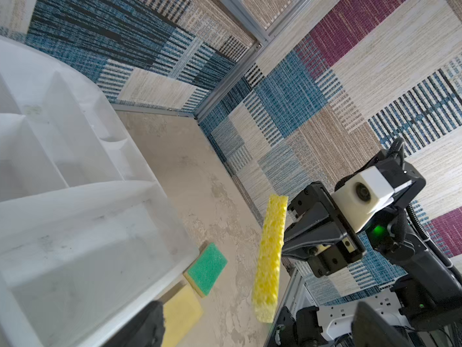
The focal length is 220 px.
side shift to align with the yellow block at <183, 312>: 0.155 metres left
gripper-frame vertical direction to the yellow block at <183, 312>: down
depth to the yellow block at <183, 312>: 0.436 metres
